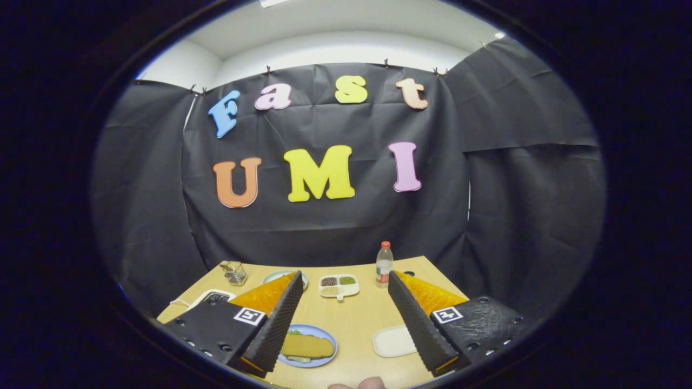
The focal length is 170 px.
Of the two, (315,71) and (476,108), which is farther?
(315,71)

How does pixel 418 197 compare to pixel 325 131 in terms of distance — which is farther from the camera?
pixel 418 197

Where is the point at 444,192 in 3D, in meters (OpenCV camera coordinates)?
(0.549, -0.039, 0.917)

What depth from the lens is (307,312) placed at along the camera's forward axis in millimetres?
456

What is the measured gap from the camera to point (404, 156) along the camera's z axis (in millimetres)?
889

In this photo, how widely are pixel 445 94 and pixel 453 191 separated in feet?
2.463

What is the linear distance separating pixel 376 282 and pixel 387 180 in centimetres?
58.0

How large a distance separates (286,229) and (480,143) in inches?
47.74

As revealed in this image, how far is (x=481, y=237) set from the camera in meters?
0.790

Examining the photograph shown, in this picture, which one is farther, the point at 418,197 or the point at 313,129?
the point at 418,197

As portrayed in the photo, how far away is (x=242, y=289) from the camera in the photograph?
0.531 m

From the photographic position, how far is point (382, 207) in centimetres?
91.7

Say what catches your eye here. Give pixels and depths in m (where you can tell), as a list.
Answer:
- glass holder [234, 273]
- wooden table [351, 319]: 0.426 m
- blue plate [324, 335]
- red cap [386, 245]: 0.581 m
- white toaster [213, 297]
- pale plate [278, 275]

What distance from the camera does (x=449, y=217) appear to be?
93.1 cm

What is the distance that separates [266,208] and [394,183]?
0.703 meters

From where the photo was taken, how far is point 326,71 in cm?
78.8

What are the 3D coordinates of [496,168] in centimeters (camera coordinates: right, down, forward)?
(77.2, -18.3, 66.2)

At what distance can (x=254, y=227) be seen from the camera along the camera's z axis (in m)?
0.852
